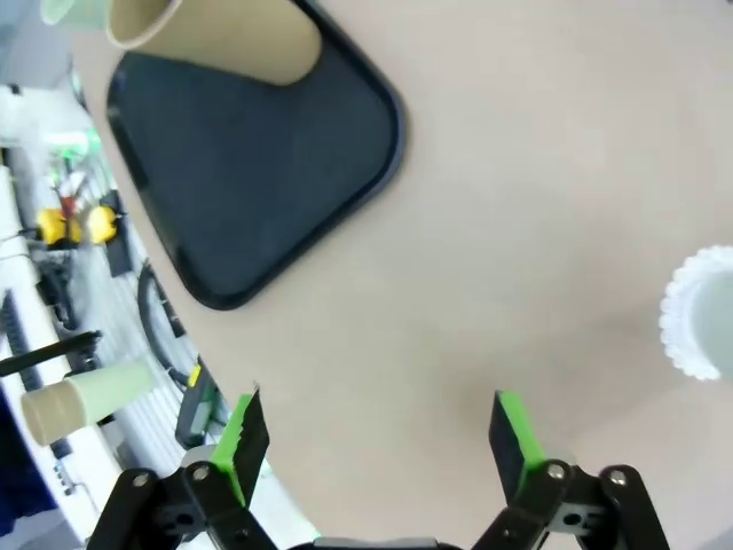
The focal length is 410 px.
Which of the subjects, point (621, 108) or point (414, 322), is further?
point (414, 322)

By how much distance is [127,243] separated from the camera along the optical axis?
633 millimetres

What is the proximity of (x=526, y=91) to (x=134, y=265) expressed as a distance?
0.647m

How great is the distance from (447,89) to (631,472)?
268 mm

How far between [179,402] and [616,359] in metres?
0.657

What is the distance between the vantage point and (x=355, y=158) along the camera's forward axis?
0.304 meters

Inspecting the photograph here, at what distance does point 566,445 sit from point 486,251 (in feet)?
0.534

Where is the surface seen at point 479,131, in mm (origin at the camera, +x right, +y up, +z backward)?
(78, 112, -269)

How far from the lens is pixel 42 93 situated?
1.703 ft

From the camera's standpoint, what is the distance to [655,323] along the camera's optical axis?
0.243 m

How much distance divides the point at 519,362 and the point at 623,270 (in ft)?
0.330

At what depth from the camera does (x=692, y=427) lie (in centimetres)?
23.8

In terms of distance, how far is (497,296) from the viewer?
0.285 metres

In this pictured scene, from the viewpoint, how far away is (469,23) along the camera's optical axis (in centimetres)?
25.5

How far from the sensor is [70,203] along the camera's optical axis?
64.9 centimetres

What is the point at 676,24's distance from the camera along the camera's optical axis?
0.194 m

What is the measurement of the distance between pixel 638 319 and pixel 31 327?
1.103 metres

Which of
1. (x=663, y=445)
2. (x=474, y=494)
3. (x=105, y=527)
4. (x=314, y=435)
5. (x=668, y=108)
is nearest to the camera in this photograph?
(x=105, y=527)

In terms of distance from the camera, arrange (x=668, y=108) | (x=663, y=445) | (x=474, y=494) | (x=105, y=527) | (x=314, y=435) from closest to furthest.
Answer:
(x=105, y=527)
(x=668, y=108)
(x=663, y=445)
(x=474, y=494)
(x=314, y=435)

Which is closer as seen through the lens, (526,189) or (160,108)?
(526,189)

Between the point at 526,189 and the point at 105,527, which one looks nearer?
the point at 105,527

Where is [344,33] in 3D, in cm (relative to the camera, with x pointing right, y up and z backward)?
(-1.8, 19.7, -27.6)

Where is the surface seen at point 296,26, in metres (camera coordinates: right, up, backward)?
(-0.052, 0.191, -0.255)
